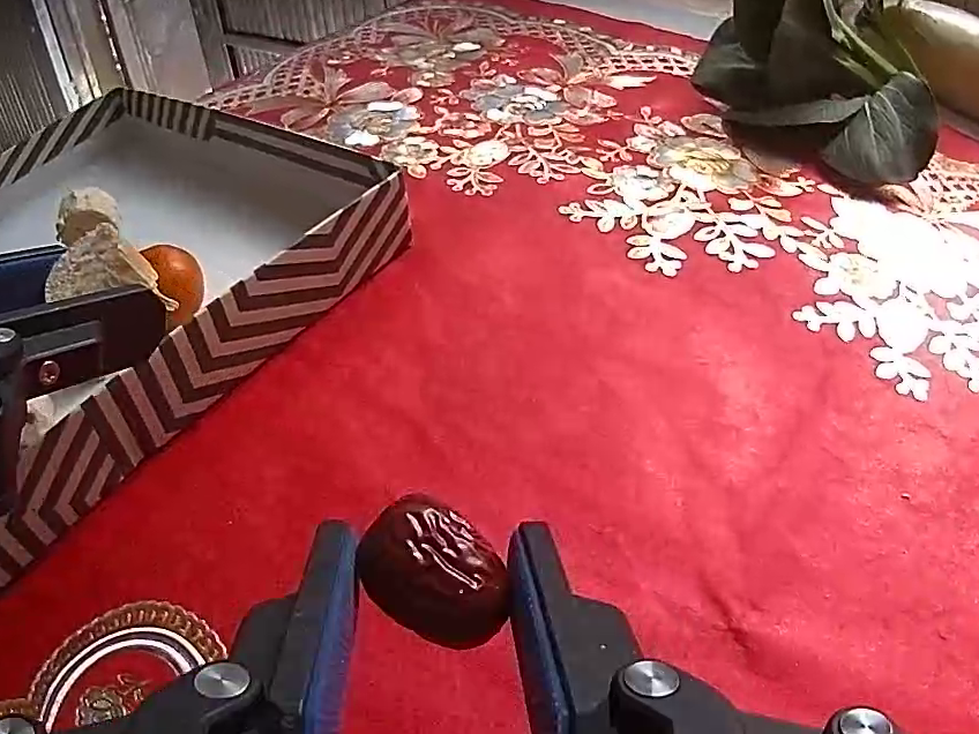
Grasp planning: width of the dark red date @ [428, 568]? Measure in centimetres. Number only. 2.7
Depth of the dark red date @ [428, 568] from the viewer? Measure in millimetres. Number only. 109
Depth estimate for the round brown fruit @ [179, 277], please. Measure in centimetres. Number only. 25.0
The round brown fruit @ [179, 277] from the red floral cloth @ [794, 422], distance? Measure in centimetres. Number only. 21.9
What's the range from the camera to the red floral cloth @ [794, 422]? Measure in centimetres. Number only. 20.6
